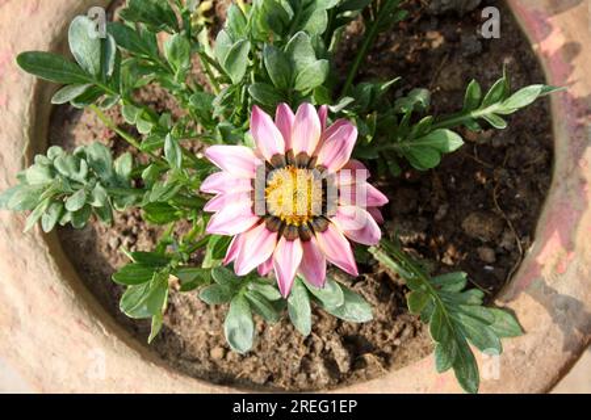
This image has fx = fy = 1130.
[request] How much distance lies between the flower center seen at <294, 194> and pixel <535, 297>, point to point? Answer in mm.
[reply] 157
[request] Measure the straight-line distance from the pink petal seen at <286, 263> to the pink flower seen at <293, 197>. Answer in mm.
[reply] 27
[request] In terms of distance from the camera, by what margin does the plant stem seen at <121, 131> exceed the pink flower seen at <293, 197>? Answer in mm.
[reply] 102
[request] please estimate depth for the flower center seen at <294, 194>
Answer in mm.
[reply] 451
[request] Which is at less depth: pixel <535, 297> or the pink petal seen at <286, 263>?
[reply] pink petal seen at <286, 263>
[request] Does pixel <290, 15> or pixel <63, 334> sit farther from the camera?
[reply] pixel <63, 334>
